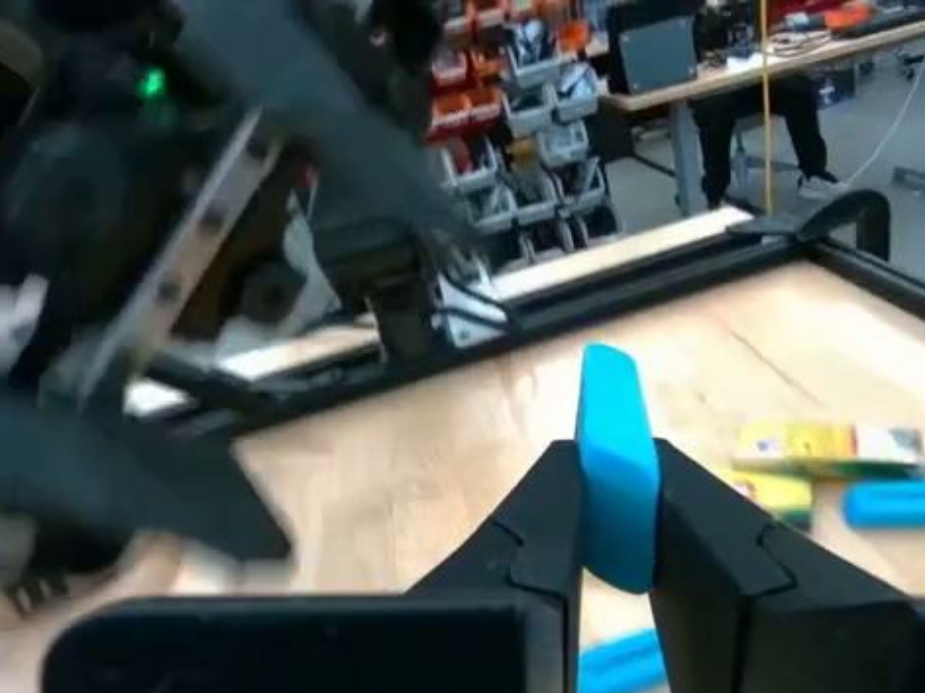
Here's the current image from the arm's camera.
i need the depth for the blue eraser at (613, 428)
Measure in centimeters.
9.8 cm.

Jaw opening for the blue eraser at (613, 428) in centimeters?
1.0 cm.

